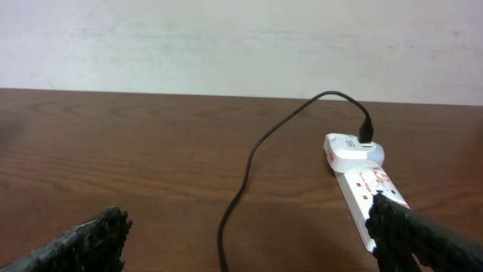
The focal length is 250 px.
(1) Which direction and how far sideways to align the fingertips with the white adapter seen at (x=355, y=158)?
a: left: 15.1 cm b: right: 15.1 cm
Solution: b
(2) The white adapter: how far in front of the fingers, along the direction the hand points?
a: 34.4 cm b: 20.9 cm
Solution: b
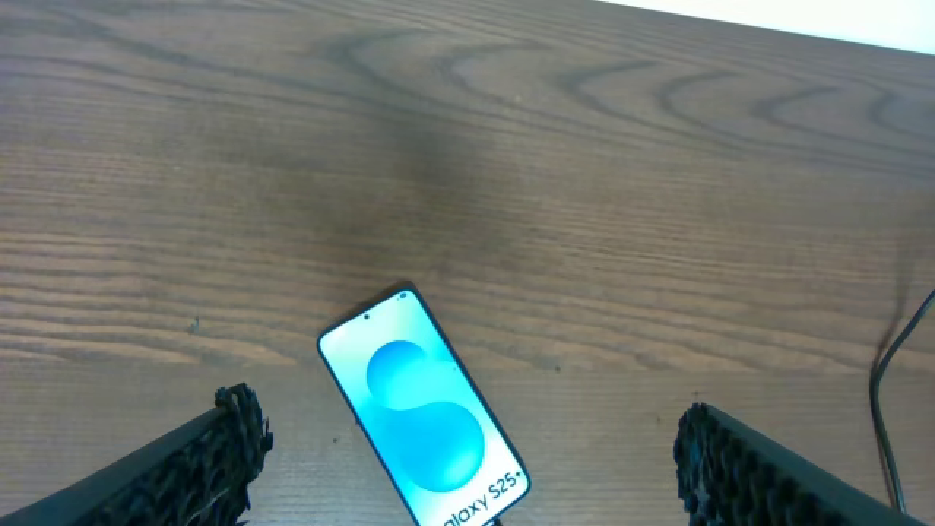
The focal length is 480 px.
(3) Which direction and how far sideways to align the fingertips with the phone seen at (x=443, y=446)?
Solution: left: 1.7 cm
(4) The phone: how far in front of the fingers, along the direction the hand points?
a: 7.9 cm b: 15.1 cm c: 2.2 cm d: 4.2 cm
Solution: b
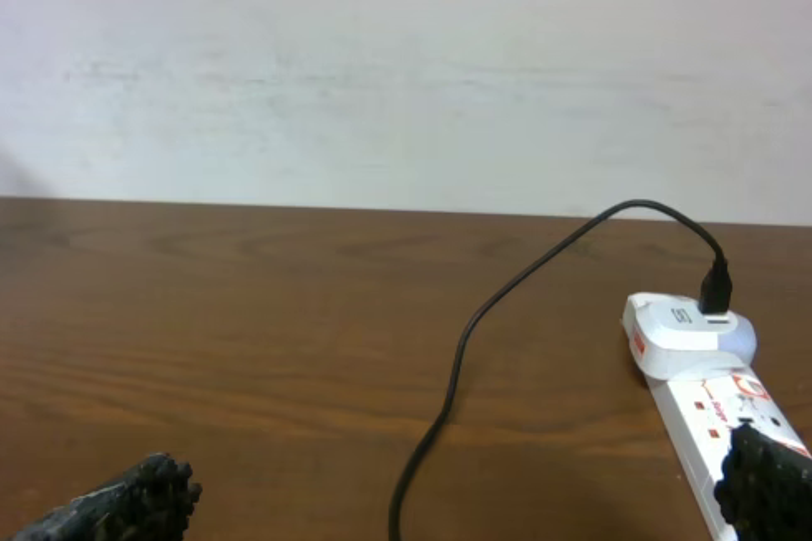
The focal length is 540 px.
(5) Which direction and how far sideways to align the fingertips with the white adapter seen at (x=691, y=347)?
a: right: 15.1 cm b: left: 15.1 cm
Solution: a
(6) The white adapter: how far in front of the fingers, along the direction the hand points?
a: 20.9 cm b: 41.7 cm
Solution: a
